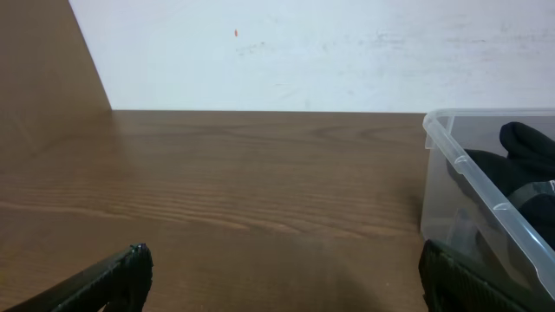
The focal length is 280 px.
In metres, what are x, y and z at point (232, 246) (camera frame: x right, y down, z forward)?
(-0.053, 0.101, 0.315)

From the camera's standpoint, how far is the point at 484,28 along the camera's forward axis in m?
0.487

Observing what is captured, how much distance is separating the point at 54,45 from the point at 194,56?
10.91 inches

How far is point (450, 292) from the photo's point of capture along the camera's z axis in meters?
0.068

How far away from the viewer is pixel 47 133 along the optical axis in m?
0.556

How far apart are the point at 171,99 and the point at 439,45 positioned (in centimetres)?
58.1

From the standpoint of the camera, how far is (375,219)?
33.8 centimetres

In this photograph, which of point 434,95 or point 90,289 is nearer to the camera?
point 90,289

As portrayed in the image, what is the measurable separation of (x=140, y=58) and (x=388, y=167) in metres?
0.578

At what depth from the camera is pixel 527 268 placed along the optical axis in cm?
14.5

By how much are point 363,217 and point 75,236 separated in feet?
1.152

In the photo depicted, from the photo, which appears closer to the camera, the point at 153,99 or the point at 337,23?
the point at 337,23

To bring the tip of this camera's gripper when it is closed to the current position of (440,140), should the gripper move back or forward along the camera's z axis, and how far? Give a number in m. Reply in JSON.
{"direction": "forward", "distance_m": 0.134}

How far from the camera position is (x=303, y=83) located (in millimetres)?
597

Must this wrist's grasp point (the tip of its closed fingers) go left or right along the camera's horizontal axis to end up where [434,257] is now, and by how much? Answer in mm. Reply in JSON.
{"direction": "right", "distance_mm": 45}

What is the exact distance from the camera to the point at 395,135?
50.8cm

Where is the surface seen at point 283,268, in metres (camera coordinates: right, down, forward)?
(0.003, 0.114, 0.287)

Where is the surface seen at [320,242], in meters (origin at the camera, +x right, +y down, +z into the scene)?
(0.045, 0.095, 0.313)

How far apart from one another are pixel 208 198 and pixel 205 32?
1.217ft

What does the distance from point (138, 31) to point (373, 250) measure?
24.79 inches

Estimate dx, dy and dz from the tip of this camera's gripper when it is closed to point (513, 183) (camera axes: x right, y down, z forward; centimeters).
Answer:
(15.1, -1.7, 8.3)

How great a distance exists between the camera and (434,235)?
0.291m

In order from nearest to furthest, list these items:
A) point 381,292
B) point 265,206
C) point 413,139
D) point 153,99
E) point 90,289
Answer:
1. point 90,289
2. point 381,292
3. point 265,206
4. point 413,139
5. point 153,99

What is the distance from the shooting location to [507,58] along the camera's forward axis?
19.84 inches

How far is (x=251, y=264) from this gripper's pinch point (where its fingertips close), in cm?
21.6

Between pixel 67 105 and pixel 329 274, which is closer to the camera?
pixel 329 274

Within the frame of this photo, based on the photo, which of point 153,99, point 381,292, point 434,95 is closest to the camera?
point 381,292
